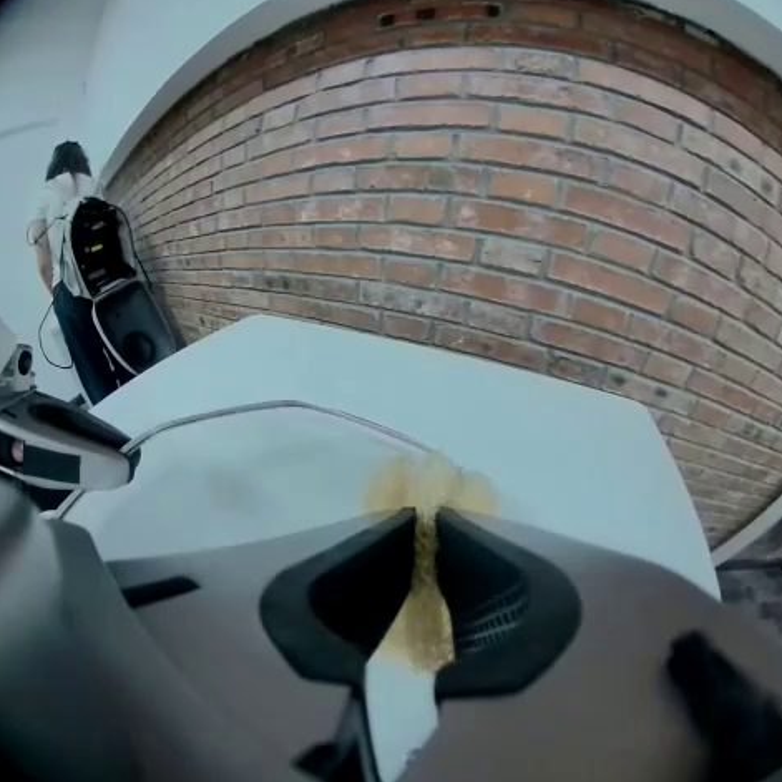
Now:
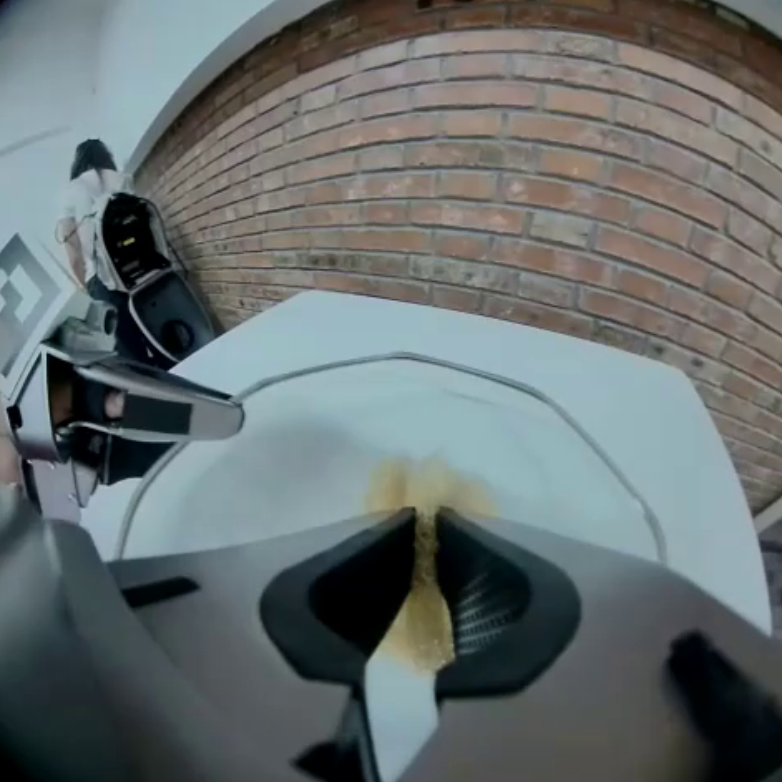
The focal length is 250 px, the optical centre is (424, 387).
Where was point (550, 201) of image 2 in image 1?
[501, 226]
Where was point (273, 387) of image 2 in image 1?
[193, 422]
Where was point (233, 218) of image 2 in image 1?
[196, 233]
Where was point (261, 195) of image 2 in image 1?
[222, 212]
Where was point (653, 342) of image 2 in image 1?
[612, 373]
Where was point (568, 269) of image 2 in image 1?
[520, 298]
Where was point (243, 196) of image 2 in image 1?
[206, 212]
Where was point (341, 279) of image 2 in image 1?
[294, 302]
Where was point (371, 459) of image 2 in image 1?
[269, 511]
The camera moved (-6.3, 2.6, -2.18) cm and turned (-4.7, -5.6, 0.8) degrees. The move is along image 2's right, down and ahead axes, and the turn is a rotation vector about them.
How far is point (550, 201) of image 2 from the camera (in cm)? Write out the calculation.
Match in image 1: (501, 226)
Lens distortion: too large to triangulate
Estimated depth ≈ 36.3 cm
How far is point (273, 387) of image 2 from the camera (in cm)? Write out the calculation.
Match in image 1: (193, 422)
Lens distortion: too large to triangulate
Estimated depth ≈ 29.3 cm
